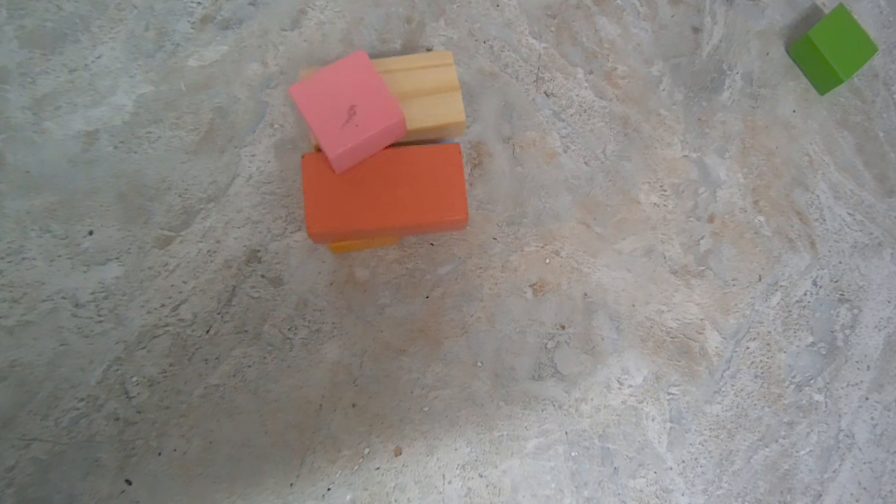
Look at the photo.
Prompt: After a quarter turn clockwise of the image, which of the orange block at pixel [400, 193] or the pink block at pixel [343, 98] lies closer to the right edge?
Response: the pink block

Prompt: Approaching the green cube at pixel [835, 50] to sweep it over to the orange block at pixel [400, 193]: come at it from the right or left, in camera terms?
Response: right

Prompt: A sideways reach starts at the green cube at pixel [835, 50] and ends at the orange block at pixel [400, 193]. Which image direction is that, right or left?
Response: left

